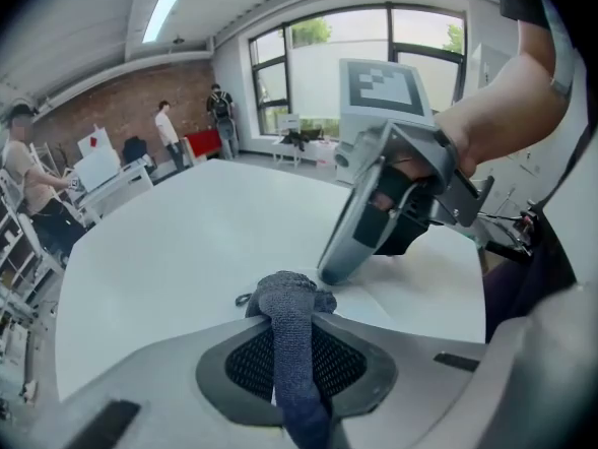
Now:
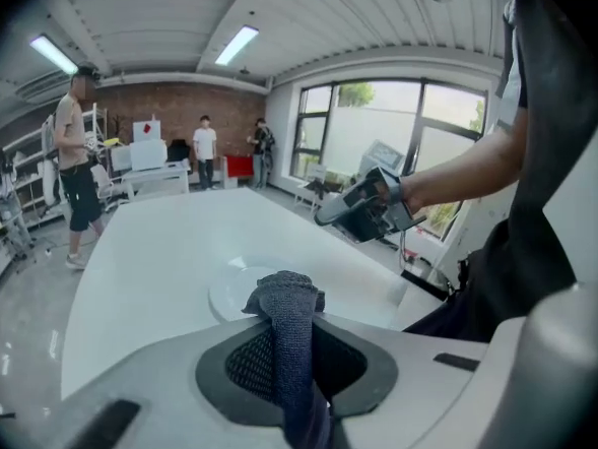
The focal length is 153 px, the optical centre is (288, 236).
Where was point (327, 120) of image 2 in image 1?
[286, 65]
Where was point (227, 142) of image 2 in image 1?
[183, 121]
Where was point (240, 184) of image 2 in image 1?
[208, 159]
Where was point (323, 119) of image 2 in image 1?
[281, 65]
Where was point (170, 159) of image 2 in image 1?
[125, 163]
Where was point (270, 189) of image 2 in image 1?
[244, 155]
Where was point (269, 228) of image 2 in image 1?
[265, 206]
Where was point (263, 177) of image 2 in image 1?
[233, 146]
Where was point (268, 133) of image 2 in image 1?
[220, 98]
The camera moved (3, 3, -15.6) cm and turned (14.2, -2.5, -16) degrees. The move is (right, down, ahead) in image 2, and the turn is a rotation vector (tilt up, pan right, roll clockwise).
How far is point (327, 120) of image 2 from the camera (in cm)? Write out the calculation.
Same point in image 1: (286, 65)
Lens distortion: too large to triangulate
Depth by eye ≈ 254.0 cm
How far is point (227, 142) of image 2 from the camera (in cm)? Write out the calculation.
Same point in image 1: (183, 121)
Lens distortion: too large to triangulate
Depth by eye ≈ 340.3 cm
